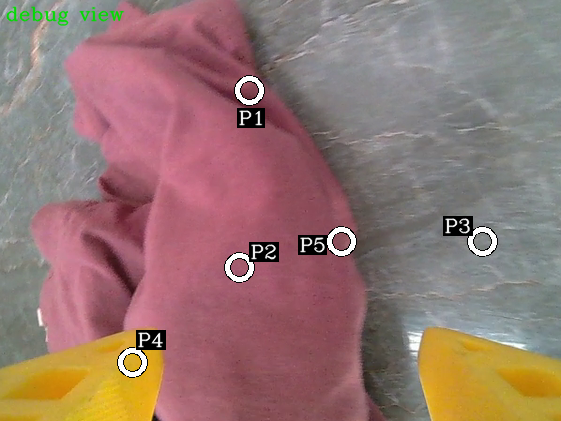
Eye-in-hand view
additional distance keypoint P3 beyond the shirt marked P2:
0.021 m.
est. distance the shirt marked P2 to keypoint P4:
0.048 m.
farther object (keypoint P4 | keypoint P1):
Keypoint P1.
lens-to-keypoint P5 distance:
0.135 m.
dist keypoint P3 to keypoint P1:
0.109 m.
